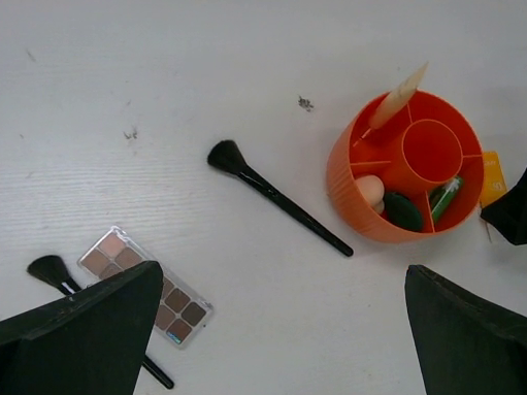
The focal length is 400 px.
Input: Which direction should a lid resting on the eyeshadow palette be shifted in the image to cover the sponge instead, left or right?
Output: Right
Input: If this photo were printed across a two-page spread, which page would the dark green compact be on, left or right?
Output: Right
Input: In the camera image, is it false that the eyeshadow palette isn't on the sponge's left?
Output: Yes
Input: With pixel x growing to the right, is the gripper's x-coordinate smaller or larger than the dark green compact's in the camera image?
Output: Smaller
